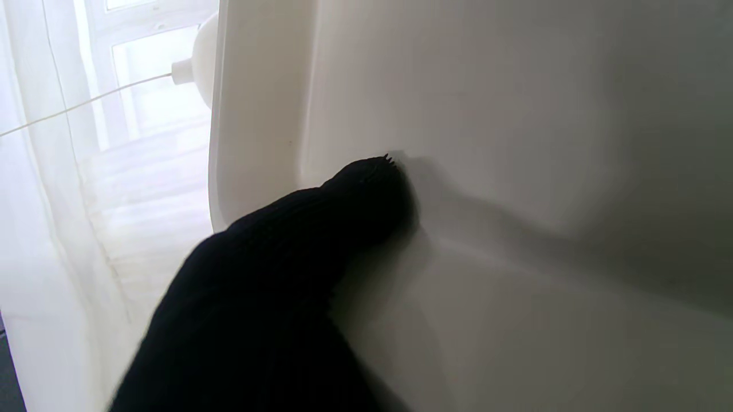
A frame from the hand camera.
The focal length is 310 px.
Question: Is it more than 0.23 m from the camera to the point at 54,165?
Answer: Yes.

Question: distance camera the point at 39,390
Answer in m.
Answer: 0.552 m.

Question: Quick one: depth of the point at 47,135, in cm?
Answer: 45.8 cm.

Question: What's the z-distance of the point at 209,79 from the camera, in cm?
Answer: 38.5 cm.

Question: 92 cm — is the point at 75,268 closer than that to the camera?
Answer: Yes.

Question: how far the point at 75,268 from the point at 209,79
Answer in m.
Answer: 0.369 m.

